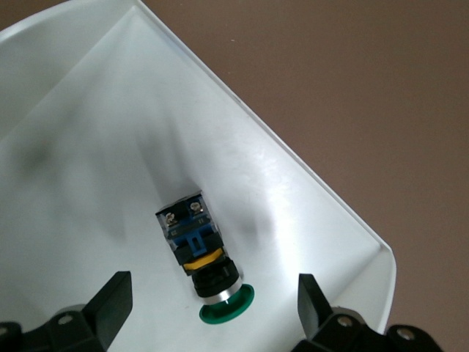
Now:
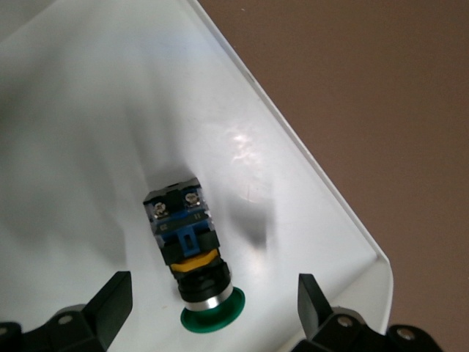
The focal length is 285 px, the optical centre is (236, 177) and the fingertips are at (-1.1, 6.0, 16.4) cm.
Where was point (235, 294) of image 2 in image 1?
[245, 289]
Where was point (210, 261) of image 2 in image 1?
[215, 258]
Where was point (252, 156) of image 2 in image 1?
[249, 166]
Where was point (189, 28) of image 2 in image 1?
[182, 67]
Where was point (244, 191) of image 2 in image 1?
[245, 197]
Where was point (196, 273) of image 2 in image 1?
[205, 271]
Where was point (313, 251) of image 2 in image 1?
[316, 246]
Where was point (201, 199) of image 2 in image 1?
[203, 207]
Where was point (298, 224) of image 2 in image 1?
[298, 221]
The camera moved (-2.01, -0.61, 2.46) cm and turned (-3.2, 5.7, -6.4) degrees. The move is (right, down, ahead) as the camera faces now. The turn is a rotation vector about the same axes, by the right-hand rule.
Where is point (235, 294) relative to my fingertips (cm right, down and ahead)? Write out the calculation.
In image 1: (245, 289)
Lens distortion: small
With the camera's turn undone = (245, 289) rotated by (3.2, -5.7, 6.4) degrees = (205, 270)
Shift in x = 205 - 235 = -30 px
Pixels from centre = 205 - 236 = -31 px
Depth = (focal length * move right - pixels from centre * move ahead) / shift = (285 * (-2.01) - (-31) * 2.46) / (-30) = (-572.85 - (-76.26)) / (-30) = -496.59 / (-30) = 16.6 cm
Right of the camera = (x - centre x) * depth / focal length = (235 - 236) * 16.6 / 285 = -0.1 cm
Down from the camera = (y - centre y) * depth / focal length = (294 - 177) * 16.6 / 285 = 6.8 cm
From the fingertips = (right, down, depth) - fingertips = (-0.1, 6.8, 16.6) - (-1.1, 6.0, 16.4) = (1.0, 0.8, 0.2) cm
Would closing now pinch that exact spot? yes
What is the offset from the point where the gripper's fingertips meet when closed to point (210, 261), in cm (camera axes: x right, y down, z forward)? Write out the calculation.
In image 1: (215, 258)
Lens distortion: small
With the camera's turn undone = (215, 258) rotated by (3.2, -5.7, 6.4) degrees = (179, 238)
Shift in x = 179 - 210 = -31 px
Pixels from centre = 179 - 236 = -57 px
Depth = (focal length * move right - pixels from centre * move ahead) / shift = (285 * (-2.01) - (-57) * 2.46) / (-31) = (-572.85 - (-140.22)) / (-31) = -432.63 / (-31) = 14.0 cm
Right of the camera = (x - centre x) * depth / focal length = (210 - 236) * 14.0 / 285 = -1.3 cm
Down from the camera = (y - centre y) * depth / focal length = (261 - 177) * 14.0 / 285 = 4.1 cm
From the fingertips = (right, down, depth) - fingertips = (-1.3, 4.1, 14.0) - (-1.1, 6.0, 16.4) = (-0.2, -1.9, -2.4) cm
Would closing now pinch that exact spot? no
